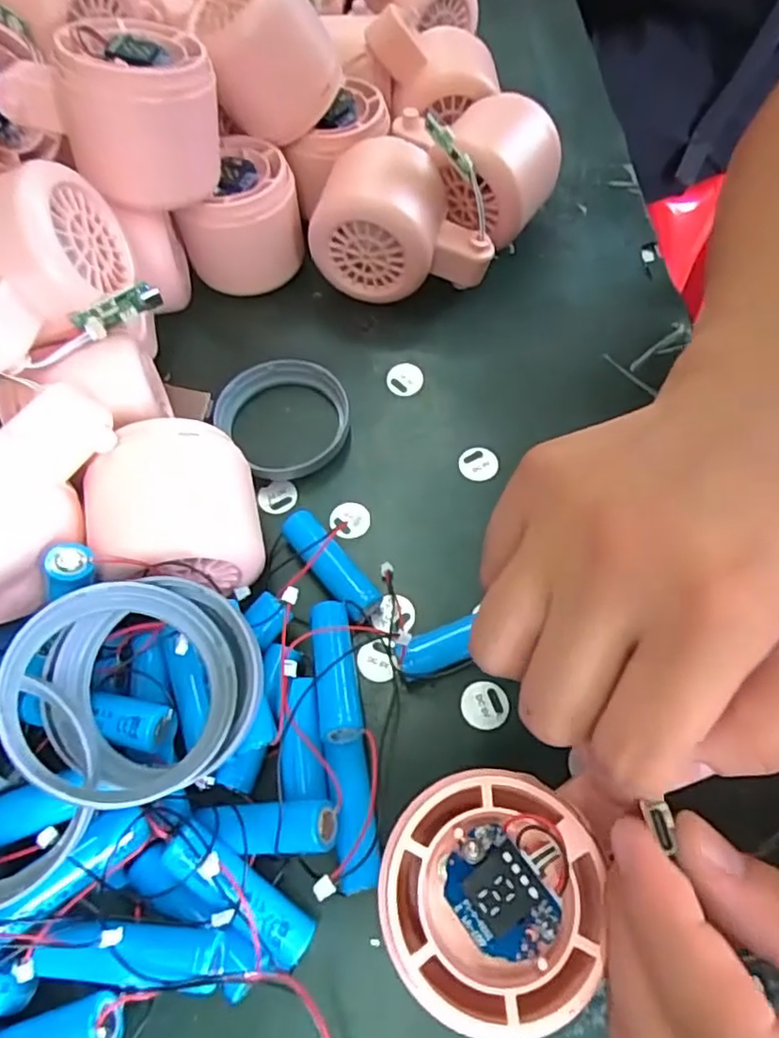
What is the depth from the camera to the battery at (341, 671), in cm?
22.2
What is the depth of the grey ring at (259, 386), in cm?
28.2
